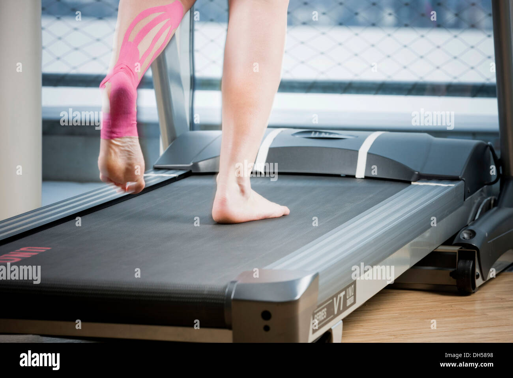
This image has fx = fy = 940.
Looking at this photo, is point (237,298) or the treadmill front console housing farther from where the picture was taken? The treadmill front console housing
Please give distance of point (496,162) from the treadmill front console housing seen at (346,154). Measure in metres. 0.36 m
Which is closer to where the photo was taken from, point (334,27) or point (73,289)? Point (73,289)
what's the real distance point (237,298) to point (73,289)
Measure in metres. 0.27 m
What distance separates point (496,162) from the camera (metres)? 2.21 m
